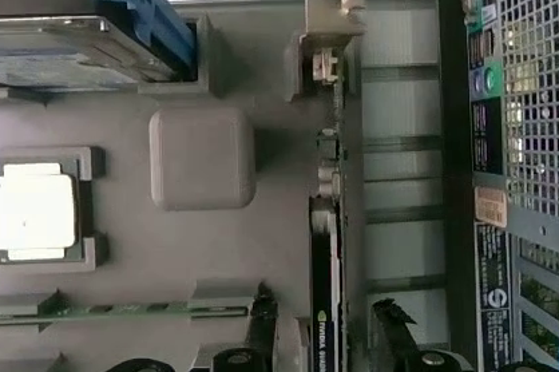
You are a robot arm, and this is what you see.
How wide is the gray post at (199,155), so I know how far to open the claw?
Maybe 1.2 in.
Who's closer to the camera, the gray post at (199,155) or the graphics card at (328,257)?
The gray post, by the look of it.
